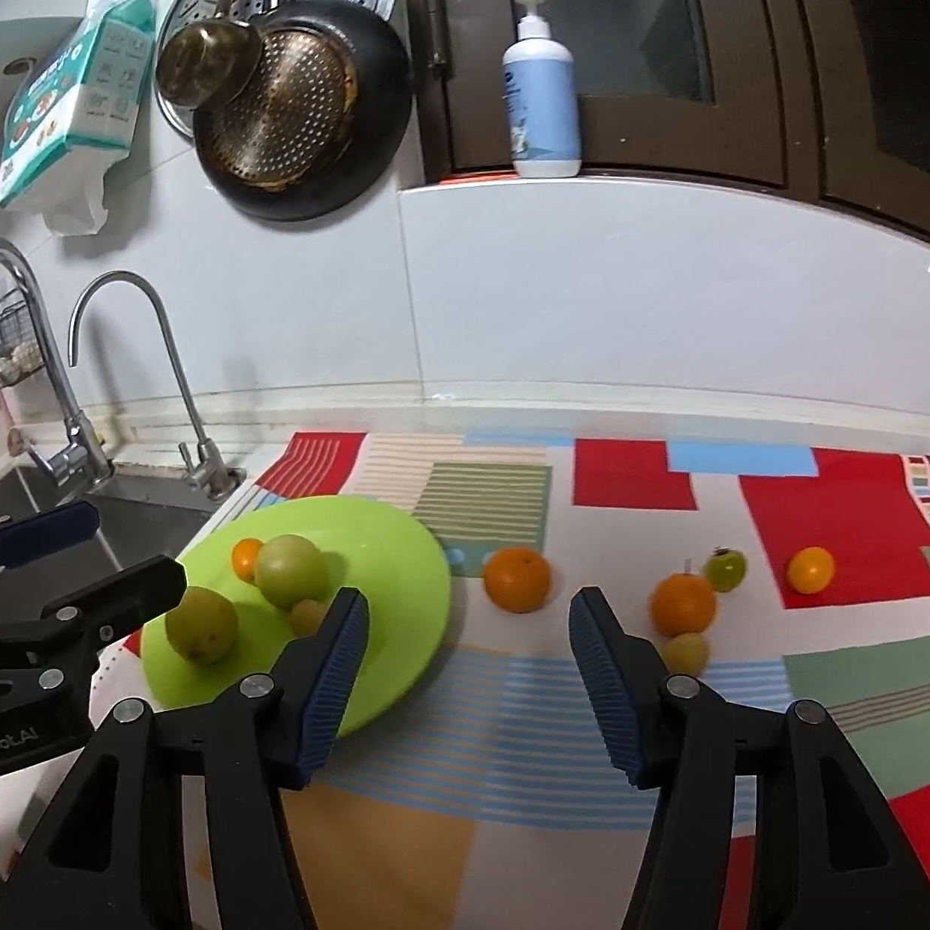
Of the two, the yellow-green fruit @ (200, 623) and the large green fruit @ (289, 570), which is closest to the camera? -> The yellow-green fruit.
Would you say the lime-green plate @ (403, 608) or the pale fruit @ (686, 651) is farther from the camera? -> The lime-green plate.
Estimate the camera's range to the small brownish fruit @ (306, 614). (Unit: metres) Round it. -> 0.25 m.
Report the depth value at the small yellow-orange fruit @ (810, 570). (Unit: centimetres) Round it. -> 24 cm.
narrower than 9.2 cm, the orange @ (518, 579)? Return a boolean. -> True
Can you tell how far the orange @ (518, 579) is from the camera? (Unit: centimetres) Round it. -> 26 cm.
